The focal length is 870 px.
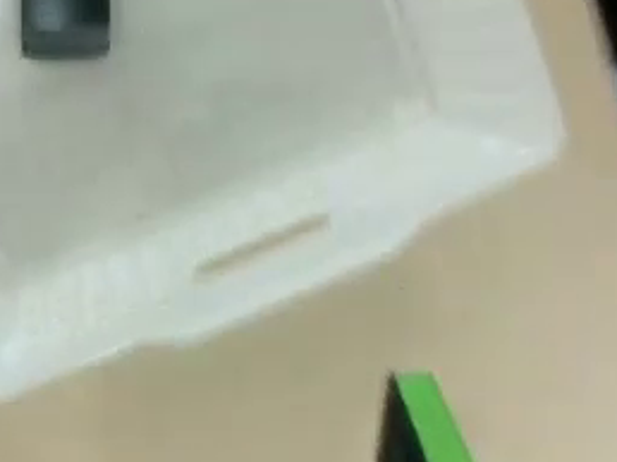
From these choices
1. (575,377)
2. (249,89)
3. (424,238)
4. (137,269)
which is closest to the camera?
(137,269)

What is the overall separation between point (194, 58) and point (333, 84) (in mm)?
56

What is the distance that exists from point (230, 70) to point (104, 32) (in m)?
0.072

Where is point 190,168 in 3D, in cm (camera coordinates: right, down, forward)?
(-4.5, -2.4, 33.0)

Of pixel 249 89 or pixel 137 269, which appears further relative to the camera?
pixel 249 89

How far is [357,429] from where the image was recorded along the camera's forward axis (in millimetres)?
380

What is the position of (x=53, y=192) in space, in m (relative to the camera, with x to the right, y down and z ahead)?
(-0.095, -0.014, 0.317)

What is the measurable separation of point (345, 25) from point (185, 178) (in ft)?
0.284

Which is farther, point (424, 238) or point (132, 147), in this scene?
point (424, 238)

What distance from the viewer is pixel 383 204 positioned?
28.3 cm

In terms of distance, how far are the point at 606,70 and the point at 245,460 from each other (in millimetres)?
234

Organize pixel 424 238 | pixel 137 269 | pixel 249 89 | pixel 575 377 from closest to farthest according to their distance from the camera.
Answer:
1. pixel 137 269
2. pixel 249 89
3. pixel 424 238
4. pixel 575 377

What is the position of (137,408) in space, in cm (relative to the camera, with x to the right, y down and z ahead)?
(-6.8, 7.4, 34.9)

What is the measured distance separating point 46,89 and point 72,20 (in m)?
0.057

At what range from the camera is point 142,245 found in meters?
0.322

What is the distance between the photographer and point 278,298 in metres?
0.274

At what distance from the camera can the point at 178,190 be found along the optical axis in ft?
1.082

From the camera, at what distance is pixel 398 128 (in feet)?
1.132

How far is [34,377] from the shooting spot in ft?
0.847

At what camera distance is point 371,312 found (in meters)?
0.369

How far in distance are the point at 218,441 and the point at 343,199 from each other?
0.416 feet

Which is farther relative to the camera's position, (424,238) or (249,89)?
(424,238)

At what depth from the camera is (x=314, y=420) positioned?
373 mm
